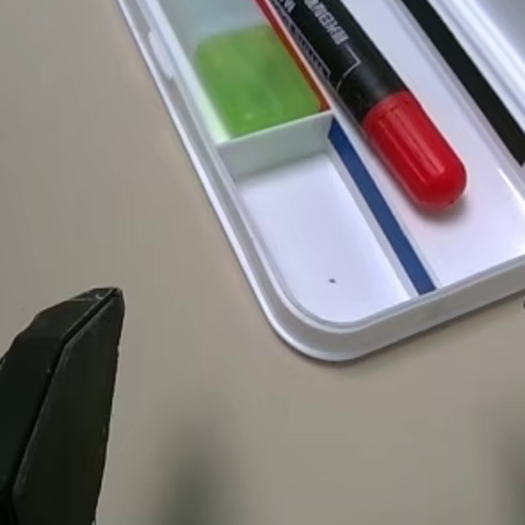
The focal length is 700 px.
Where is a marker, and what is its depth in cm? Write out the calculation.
Pixel: (408, 139)
Edge pixels: (322, 73), (368, 39)
Span in the image = sqrt((368 - 322)**2 + (73 - 39)**2) = 57 px
Physical span ~ 1.6 cm
Depth = focal length * physical span / span in the image = 700 * 1.6 / 57 = 19.6 cm
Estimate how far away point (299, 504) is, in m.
0.15
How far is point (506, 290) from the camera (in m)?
0.18
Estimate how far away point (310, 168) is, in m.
0.19
